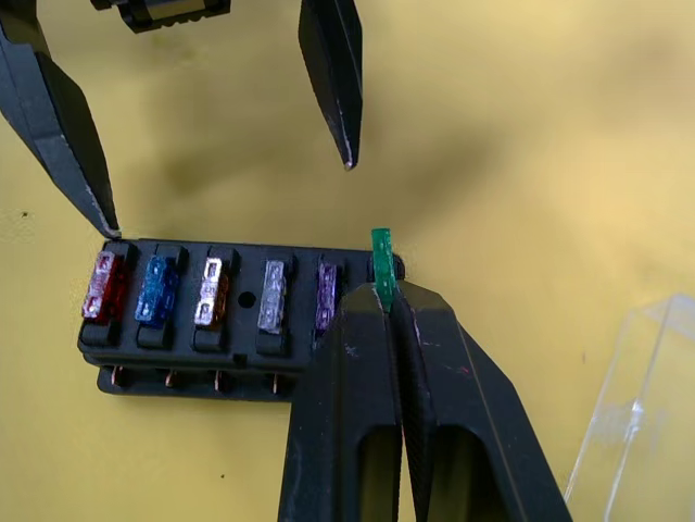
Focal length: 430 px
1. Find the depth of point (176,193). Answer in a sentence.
The distance from the camera to point (176,193) comes out to 165 mm.
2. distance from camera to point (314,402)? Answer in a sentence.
The distance from the camera to point (314,402) is 61 mm.
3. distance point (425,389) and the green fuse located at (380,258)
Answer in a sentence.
Point (425,389) and the green fuse located at (380,258) are 43 mm apart.
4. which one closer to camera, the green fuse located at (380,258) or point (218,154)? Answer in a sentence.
From the camera's viewpoint, the closer of the green fuse located at (380,258) and point (218,154) is the green fuse located at (380,258).
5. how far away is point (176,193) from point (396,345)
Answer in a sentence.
As the crow flies, point (396,345) to point (176,193) is 121 mm.
